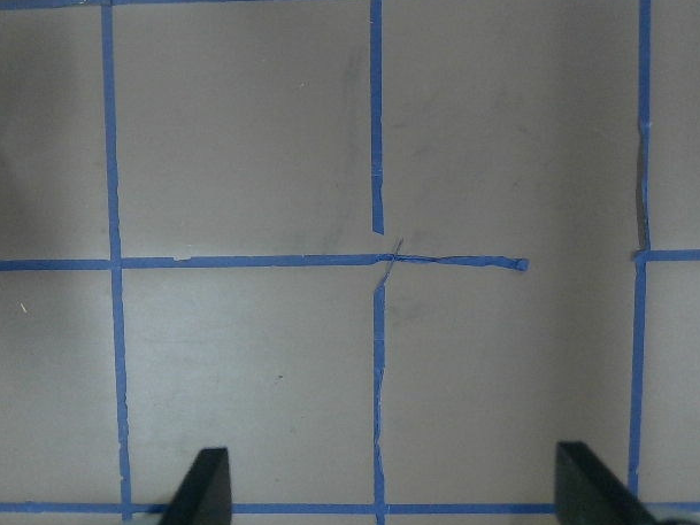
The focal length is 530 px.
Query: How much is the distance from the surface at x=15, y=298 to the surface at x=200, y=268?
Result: approximately 0.178 meters
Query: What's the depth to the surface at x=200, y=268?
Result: approximately 0.492 meters
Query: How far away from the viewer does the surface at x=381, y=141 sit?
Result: approximately 0.480 meters
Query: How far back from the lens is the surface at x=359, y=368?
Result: approximately 0.497 meters
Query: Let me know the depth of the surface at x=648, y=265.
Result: approximately 0.484 meters
